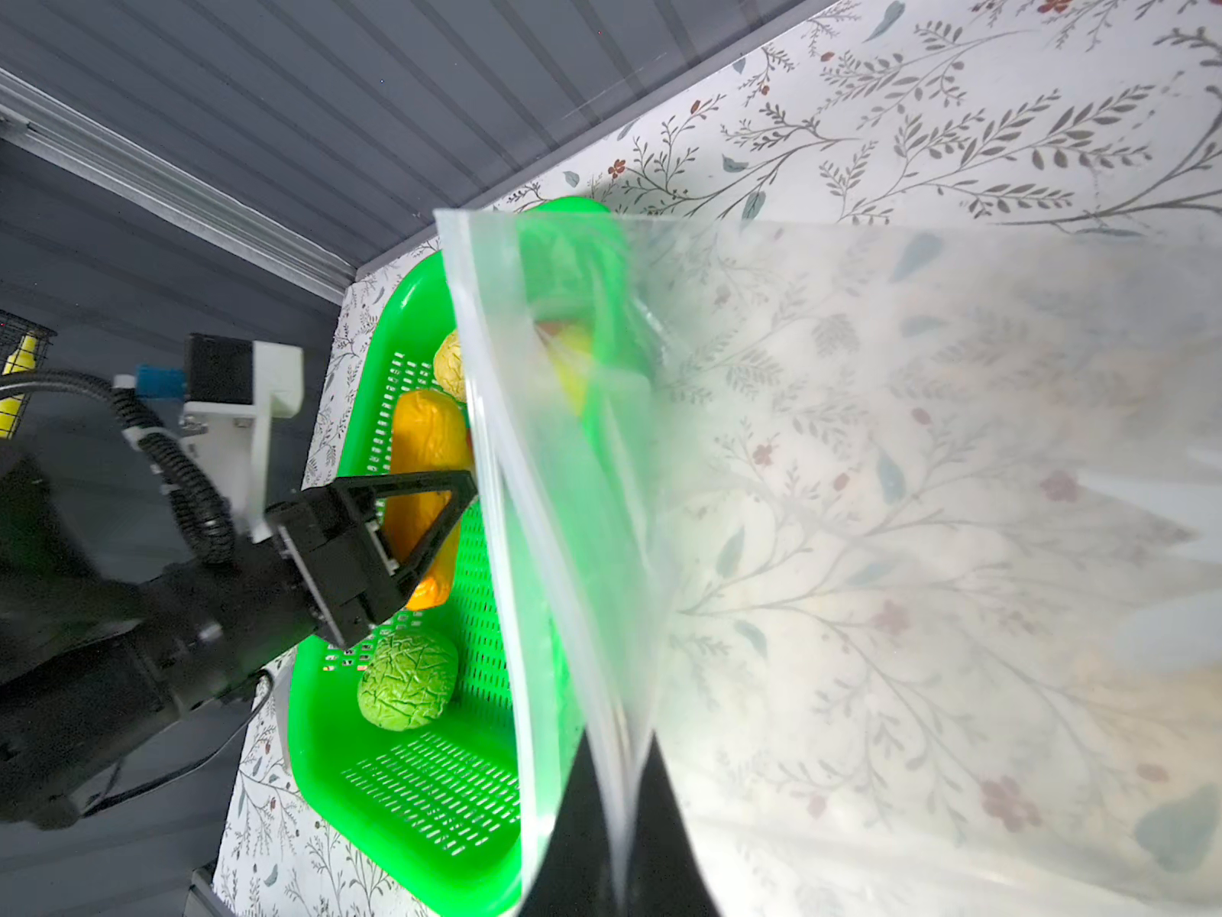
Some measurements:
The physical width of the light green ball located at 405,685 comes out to 6.1 cm.
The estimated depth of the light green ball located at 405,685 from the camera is 36.5 cm.
